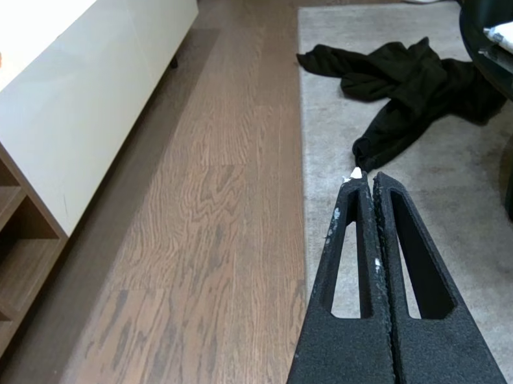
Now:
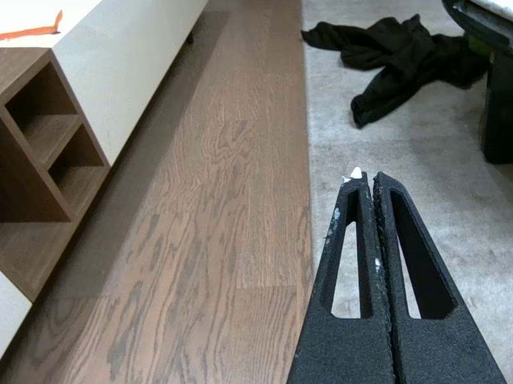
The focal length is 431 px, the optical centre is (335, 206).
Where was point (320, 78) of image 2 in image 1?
[317, 111]
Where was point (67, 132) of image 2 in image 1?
[5, 210]
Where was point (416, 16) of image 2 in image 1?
[425, 39]
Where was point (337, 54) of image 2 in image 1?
[337, 81]
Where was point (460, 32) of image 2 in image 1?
[473, 54]
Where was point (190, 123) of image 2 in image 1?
[169, 168]
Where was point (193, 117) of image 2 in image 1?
[173, 161]
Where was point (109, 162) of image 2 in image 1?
[66, 232]
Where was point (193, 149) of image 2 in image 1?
[171, 202]
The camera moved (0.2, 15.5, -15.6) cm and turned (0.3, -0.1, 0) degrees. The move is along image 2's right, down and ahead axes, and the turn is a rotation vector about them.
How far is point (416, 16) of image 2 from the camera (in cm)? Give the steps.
Match in image 1: (425, 39)
Lens distortion: small
Without the rotation = (425, 39) rotated by (-0.3, 0.1, 0) degrees = (426, 42)
Shift in y = 42 - 16 = 26 px
Pixels from centre = 42 - 206 = -164 px
Depth = (focal length * move down - pixels from centre * move ahead) / shift = (431 * 15.5 - (-164) * (-15.6)) / 26 = (6680.5 - 2558.4) / 26 = 4122.1 / 26 = 158.5 cm
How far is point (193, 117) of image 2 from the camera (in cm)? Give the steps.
Match in image 1: (173, 161)
Lens distortion: small
Without the rotation = (173, 161) rotated by (-0.3, 0.1, 0) degrees = (174, 163)
Shift in y = 163 - 117 = 46 px
Pixels from centre = 163 - 206 = -43 px
Depth = (focal length * move down - pixels from centre * move ahead) / shift = (431 * 15.5 - (-43) * (-15.6)) / 46 = (6680.5 - 670.8) / 46 = 6009.7 / 46 = 130.6 cm
